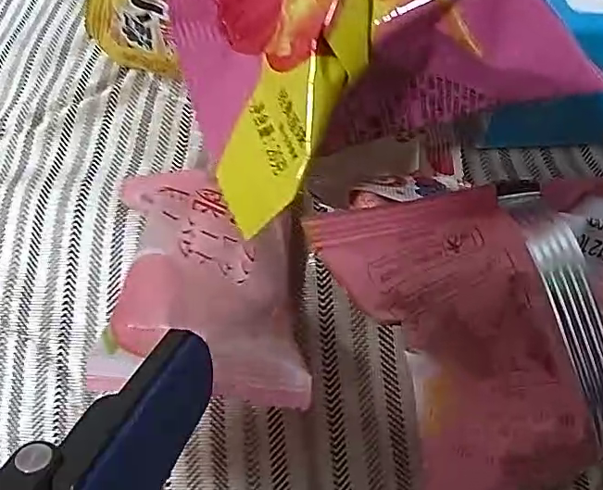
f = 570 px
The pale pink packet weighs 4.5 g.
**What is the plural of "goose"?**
The plural of "goose" is "geese".

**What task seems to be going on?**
Probably picking up wrapped items

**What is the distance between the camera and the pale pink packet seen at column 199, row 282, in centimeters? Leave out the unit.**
13

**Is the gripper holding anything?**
Nothing clearly held

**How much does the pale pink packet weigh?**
4.5 g

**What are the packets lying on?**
The packets are lying on a striped cloth.

